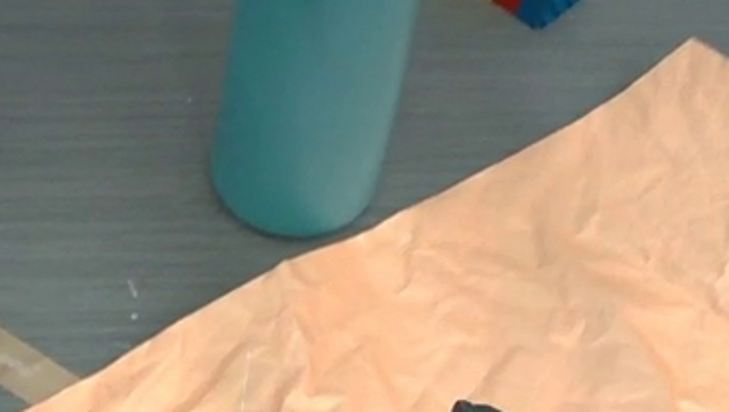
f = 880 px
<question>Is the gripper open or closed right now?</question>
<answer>I can't tell, because too little of the gripper is clearly in view.</answer>
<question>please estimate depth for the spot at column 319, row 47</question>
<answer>~40.2 cm</answer>
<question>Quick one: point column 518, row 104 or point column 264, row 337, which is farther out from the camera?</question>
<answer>point column 518, row 104</answer>
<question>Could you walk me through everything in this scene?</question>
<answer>A smooth teal object with a rounded end lies on a grey, streaky surface, next to a large sheet of crumpled peach-colored paper. Part of a red and blue item shows at the top edge, and a beige strip is at the lower left. A small dark shape pokes in at the bottom edge.</answer>
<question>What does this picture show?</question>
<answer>It shows a teal object with a rounded end and a wrinkled peach-colored sheet on a grey surface, with a bit of something red and blue at the top.</answer>
